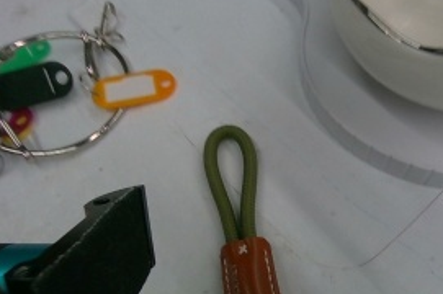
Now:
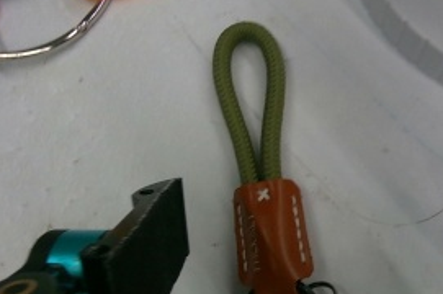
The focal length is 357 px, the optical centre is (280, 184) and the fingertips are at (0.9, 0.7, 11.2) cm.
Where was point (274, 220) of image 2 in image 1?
[251, 268]
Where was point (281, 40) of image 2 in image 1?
[254, 136]
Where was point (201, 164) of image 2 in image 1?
[196, 230]
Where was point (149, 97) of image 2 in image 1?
[154, 181]
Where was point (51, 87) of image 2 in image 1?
[76, 175]
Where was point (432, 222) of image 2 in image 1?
[369, 265]
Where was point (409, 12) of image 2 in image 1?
[342, 117]
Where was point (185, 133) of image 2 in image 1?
[182, 207]
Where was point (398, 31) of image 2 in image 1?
[336, 129]
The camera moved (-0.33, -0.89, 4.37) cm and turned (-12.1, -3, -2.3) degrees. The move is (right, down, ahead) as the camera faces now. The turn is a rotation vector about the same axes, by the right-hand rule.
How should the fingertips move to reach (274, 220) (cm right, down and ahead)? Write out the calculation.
In image 1: (251, 268)
Lens distortion: small
Corrected for the turn = (251, 268) rotated by (12.1, 3, 2.3) degrees = (269, 190)
Disparity in y = 190 − 220 = -30 px
Pixels from centre = 190 − 184 = 6 px
Depth = (focal length × move down − pixels from centre × move ahead) / disparity = (357 × (-0.89) − 6 × 4.37) / (-30) = (-317.73 − 26.22) / (-30) = -343.95 / (-30) = 11.5 cm
Right of the camera = (x − centre x) × depth / focal length = (274 − 280) × 11.5 / 357 = -0.2 cm
Down from the camera = (y − centre y) × depth / focal length = (220 − 184) × 11.5 / 357 = 1.2 cm
Offset = (right, down, depth) − fingertips = (-0.2, 1.2, 11.5) − (0.9, 0.7, 11.2) = (-1.1, 0.5, 0.3) cm
Would the fingertips close on that exact spot? yes
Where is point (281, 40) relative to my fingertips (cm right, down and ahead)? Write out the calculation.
In image 1: (254, 136)
Lens distortion: small, but there's too little parallax to triangulate reliably
Depth ≈ 14.2 cm
Right of the camera = (x − centre x) × depth / focal length = (281 − 280) × 14.2 / 357 = 0.0 cm
Down from the camera = (y − centre y) × depth / focal length = (40 − 184) × 14.2 / 357 = -5.7 cm
Offset = (right, down, depth) − fingertips = (0.0, -5.7, 14.2) − (0.9, 0.7, 11.2) = (-0.9, -6.4, 3.0) cm
Would the fingertips close on that exact spot? no
